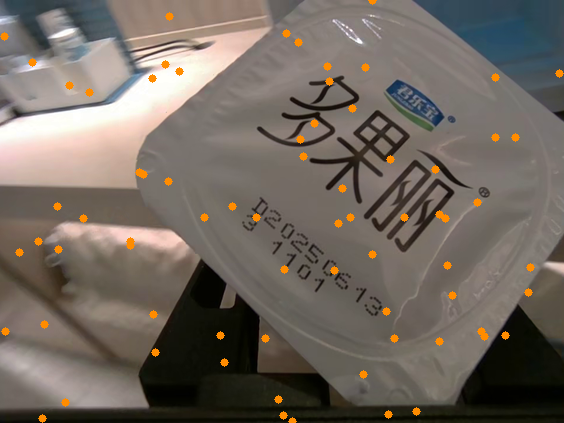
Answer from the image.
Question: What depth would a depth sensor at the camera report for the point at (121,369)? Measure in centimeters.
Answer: 144.9 cm

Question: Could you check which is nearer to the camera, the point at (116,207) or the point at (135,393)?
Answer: the point at (116,207)

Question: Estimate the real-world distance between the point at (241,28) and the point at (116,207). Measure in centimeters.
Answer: 69.1 cm

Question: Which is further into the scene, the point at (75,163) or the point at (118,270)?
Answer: the point at (118,270)

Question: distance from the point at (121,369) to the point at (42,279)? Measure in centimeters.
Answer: 49.4 cm

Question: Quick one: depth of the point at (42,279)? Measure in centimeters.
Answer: 116.7 cm

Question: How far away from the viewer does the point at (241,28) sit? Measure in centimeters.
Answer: 108.6 cm

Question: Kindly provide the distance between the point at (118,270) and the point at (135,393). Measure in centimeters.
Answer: 53.9 cm

